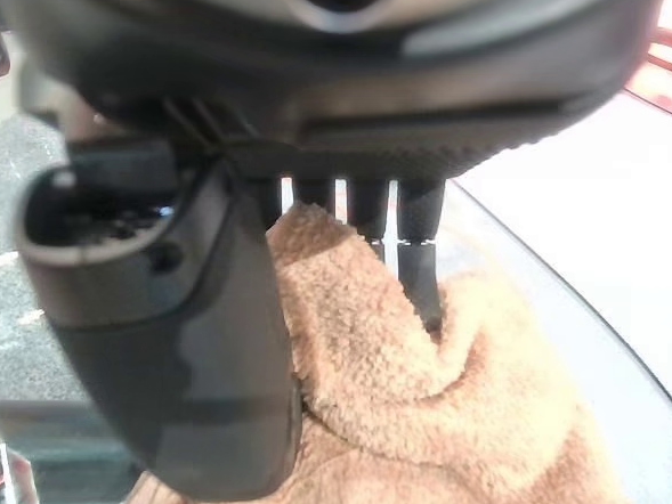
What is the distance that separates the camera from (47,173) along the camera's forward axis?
0.154ft

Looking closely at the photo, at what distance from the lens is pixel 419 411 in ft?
0.262

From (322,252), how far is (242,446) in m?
0.043

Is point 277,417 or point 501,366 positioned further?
point 501,366

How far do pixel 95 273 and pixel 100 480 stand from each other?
0.539 ft

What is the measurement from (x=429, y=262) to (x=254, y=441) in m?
0.072

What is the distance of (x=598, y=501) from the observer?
8.6 cm

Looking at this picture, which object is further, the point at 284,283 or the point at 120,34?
the point at 284,283

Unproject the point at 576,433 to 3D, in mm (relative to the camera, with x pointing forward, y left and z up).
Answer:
(90, -64, -48)

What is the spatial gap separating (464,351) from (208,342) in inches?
2.51

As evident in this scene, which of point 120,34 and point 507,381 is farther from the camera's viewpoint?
point 507,381

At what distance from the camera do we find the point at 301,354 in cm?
7.7

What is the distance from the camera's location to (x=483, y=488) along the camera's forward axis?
0.082 meters

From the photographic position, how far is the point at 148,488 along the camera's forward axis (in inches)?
3.51

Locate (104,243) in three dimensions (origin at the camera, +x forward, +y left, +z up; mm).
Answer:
(44, 30, 1)

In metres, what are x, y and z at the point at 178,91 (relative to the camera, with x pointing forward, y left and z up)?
(0.048, 0.021, 0.022)

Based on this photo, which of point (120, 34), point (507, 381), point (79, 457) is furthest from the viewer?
point (79, 457)

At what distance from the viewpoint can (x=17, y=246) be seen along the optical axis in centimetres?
4.3

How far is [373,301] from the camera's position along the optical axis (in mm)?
79

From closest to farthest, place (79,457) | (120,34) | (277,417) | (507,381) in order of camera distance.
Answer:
1. (120,34)
2. (277,417)
3. (507,381)
4. (79,457)

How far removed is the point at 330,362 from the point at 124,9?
0.223 ft

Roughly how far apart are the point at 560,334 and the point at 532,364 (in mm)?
163

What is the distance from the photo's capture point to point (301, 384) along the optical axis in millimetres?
78
